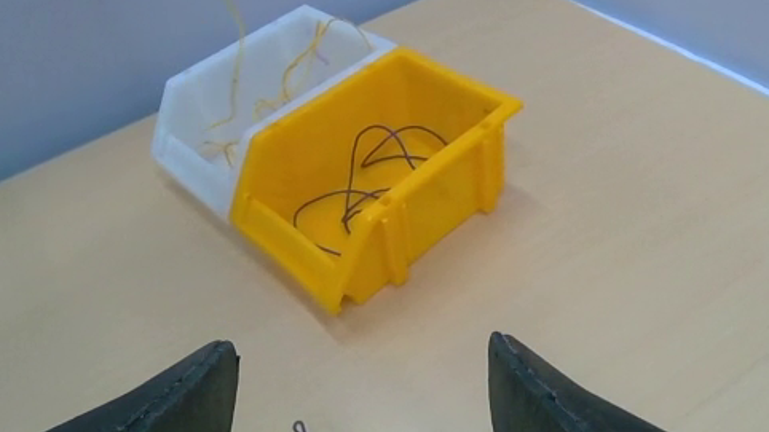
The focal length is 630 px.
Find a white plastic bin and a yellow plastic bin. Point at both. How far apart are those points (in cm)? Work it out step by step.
White plastic bin: pixel (205, 155), depth: about 50.8 cm
Yellow plastic bin: pixel (356, 182), depth: about 48.8 cm
Difference across the image: about 12.6 cm
Depth difference = 50.8 - 48.8 = 2.0 cm
Distance = sqrt(difference across the image^2 + depth difference^2) = sqrt(12.6^2 + 2.0^2) = 12.8 cm
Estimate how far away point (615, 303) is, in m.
0.387
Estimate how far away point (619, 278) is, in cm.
40.0
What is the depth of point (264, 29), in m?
0.523
